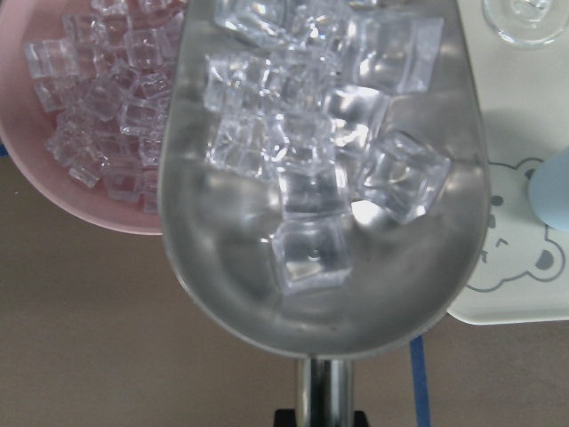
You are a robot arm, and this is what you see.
distance camera to the ice at pixel (x=402, y=177):
14.1 cm
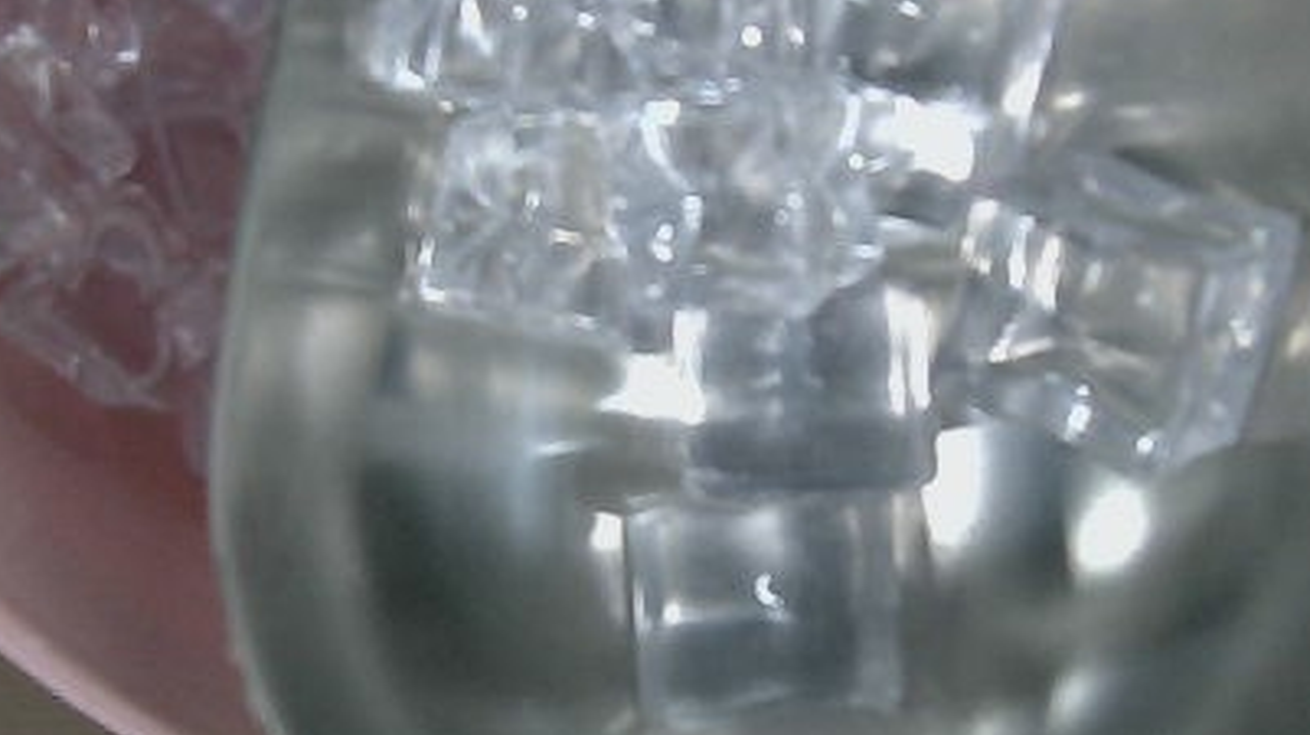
distance camera to the ice at pixel (x=1125, y=298):
13.7 cm
